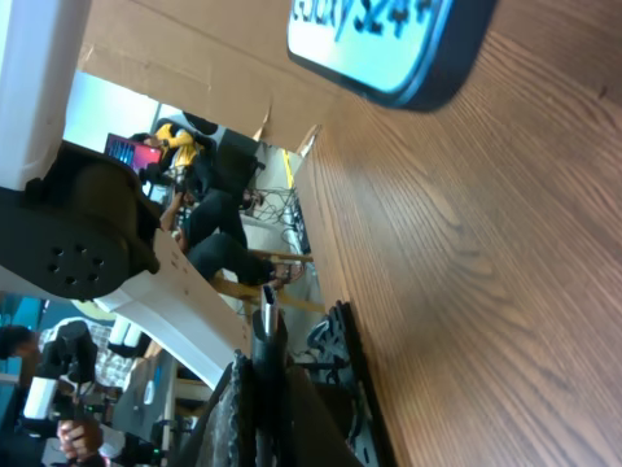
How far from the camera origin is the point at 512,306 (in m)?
0.375

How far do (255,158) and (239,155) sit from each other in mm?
156

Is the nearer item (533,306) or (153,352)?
(533,306)

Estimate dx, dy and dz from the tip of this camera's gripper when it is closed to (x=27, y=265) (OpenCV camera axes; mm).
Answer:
(-163, -15, 144)

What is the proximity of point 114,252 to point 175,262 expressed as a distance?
6.5cm

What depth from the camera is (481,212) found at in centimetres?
43.4

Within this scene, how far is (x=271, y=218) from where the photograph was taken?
3.116m

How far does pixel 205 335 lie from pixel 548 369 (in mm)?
267

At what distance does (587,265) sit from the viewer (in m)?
0.331

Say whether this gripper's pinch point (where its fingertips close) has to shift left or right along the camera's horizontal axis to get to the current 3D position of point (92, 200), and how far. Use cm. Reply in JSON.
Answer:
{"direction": "left", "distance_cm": 12.7}

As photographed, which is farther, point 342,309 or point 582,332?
point 342,309

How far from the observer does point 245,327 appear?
0.375 m

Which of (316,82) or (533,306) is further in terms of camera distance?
(316,82)

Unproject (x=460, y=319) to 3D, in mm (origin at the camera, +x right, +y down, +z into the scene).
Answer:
(144, 84, 419)

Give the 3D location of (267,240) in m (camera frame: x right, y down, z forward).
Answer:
(-0.311, 0.049, 2.957)

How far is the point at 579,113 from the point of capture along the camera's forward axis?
14.61 inches

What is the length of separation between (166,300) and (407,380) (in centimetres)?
28.0

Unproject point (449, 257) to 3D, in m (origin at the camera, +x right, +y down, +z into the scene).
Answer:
(0.144, 0.025, 0.455)

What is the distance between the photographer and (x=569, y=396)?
0.316 meters

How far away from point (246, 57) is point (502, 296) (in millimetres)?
595

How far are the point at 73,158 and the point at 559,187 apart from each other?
0.383m

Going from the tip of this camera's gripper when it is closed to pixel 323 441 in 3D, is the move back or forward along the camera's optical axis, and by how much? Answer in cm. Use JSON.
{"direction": "back", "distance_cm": 3.3}

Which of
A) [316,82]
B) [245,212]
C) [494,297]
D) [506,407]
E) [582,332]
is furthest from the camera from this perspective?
[245,212]

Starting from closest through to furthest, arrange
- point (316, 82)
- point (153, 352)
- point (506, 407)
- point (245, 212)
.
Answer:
point (506, 407) → point (316, 82) → point (153, 352) → point (245, 212)

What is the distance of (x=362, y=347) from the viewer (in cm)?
54.0

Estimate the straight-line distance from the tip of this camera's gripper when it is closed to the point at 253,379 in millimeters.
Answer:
14

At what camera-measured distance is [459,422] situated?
0.387 m
